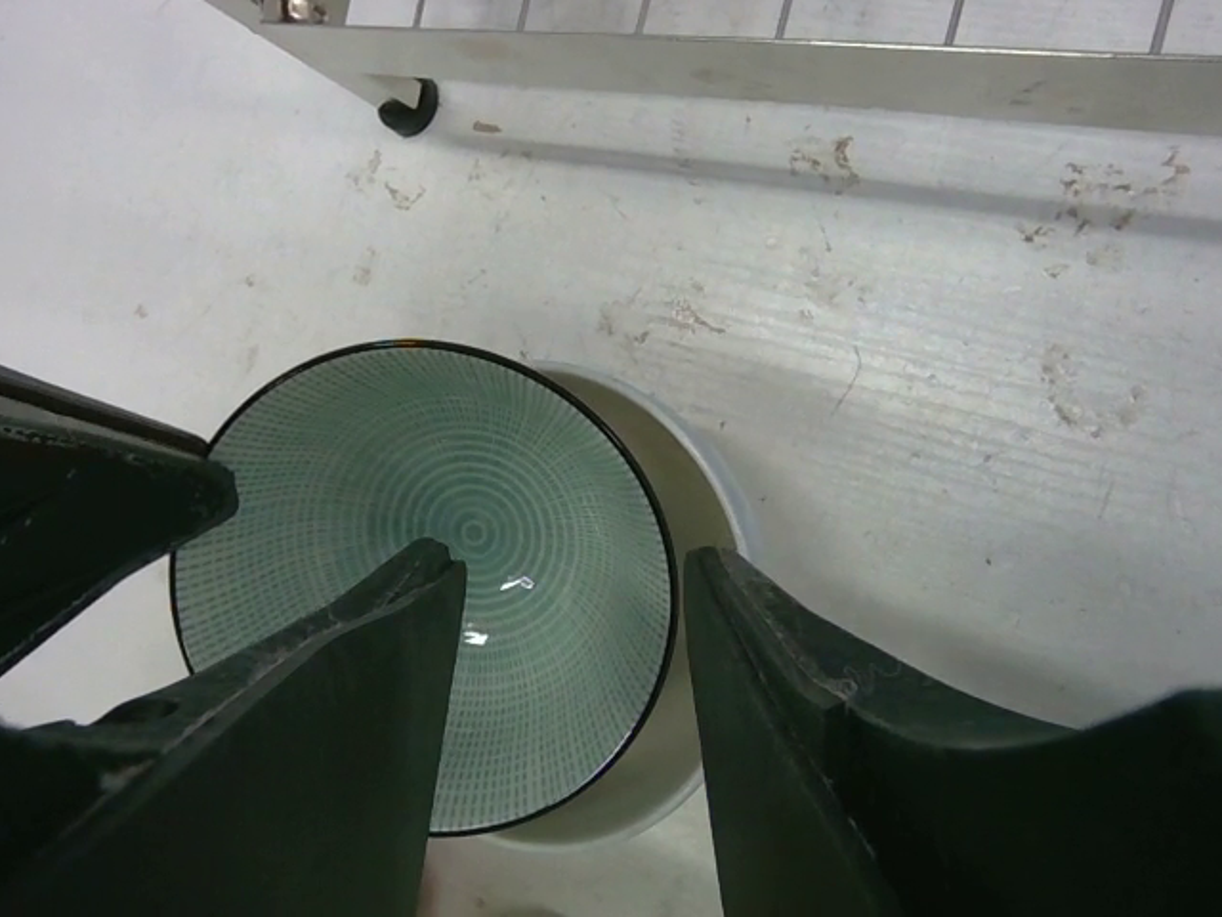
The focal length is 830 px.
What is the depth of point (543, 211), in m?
0.278
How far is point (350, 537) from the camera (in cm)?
20.0
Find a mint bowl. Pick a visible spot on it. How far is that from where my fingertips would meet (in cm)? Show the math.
Where the fingertips would meet: pixel (569, 559), depth ~ 14.9 cm
Mint bowl: pixel (356, 497), depth ~ 19.6 cm
Forward = object depth - fingertip depth = 19.6 - 14.9 = 4.7 cm
Right of the fingertips ~ -5.1 cm
Down from the fingertips ~ -0.9 cm
Total distance = sqrt(forward**2 + right**2 + down**2) = sqrt(4.7**2 + (-5.1)**2 + (-0.9)**2) = 7.0 cm
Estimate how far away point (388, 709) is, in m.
0.097
